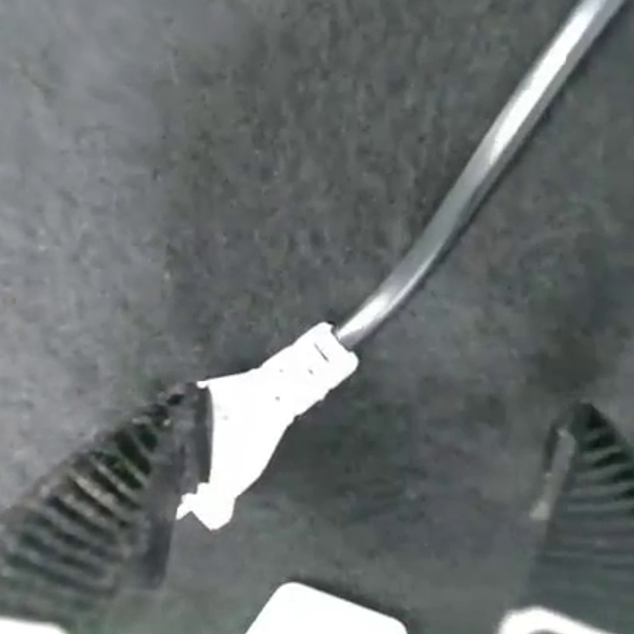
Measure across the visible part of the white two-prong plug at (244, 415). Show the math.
Real size ≈ 1.8 cm
Edge pixels: (204, 381), (278, 443)
Size in pixels = √((278 − 204)² + (443 − 381)²) = 97 px
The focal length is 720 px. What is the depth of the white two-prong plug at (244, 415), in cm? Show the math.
Depth = focal length × real size ÷ size in pixels = 720 × 1.8 ÷ 97 = 13.4 cm
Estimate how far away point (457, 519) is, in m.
0.140
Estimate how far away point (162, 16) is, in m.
0.099
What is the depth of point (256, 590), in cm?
15.3
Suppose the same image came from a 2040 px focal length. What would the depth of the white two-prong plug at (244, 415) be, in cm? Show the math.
Depth = focal length × real size ÷ size in pixels = 2040 × 1.8 ÷ 97 = 37.9 cm
